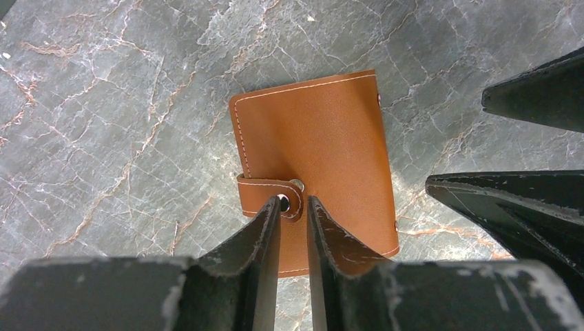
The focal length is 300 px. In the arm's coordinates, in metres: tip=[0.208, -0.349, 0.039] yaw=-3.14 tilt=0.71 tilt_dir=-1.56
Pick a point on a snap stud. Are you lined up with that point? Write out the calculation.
Snap stud: at (297, 183)
Going straight down, the gripper lands at: (293, 201)
Gap right in the image ≈ 0.002 m
Gap up in the image ≈ 0.009 m
Image right, in the arm's axes = (cos(yaw), sin(yaw)) = (cos(-3.14), sin(-3.14)) = (-1.000, -0.002)
Image up, in the arm's axes = (-sin(yaw), cos(yaw)) = (0.002, -1.000)
Move = gap right × image right + gap up × image up = 0.002 × (-1.000, -0.002) + 0.009 × (0.002, -1.000) = (-0.002, -0.009) m
New position = tip + move = (0.208, -0.349) + (-0.002, -0.009) = (0.206, -0.358) m
Distance to move = √((-0.002)² + (-0.009)²) = 0.009 m
Lined up (within 0.02 m)? 0.009 < 0.02, so yes
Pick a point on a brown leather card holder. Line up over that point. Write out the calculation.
Brown leather card holder: at (324, 138)
Going straight down, the gripper lands at: (293, 201)
Gap right in the image ≈ 0.016 m
Gap up in the image ≈ 0.032 m
Image right, in the arm's axes = (cos(yaw), sin(yaw)) = (cos(-3.14), sin(-3.14)) = (-1.000, -0.002)
Image up, in the arm's axes = (-sin(yaw), cos(yaw)) = (0.002, -1.000)
Move = gap right × image right + gap up × image up = 0.016 × (-1.000, -0.002) + 0.032 × (0.002, -1.000) = (-0.016, -0.032) m
New position = tip + move = (0.208, -0.349) + (-0.016, -0.032) = (0.192, -0.381) m
Distance to move = √((-0.016)² + (-0.032)²) = 0.036 m
Lined up before moving (within 0.02 m)? 0.036 ≥ 0.02, so no
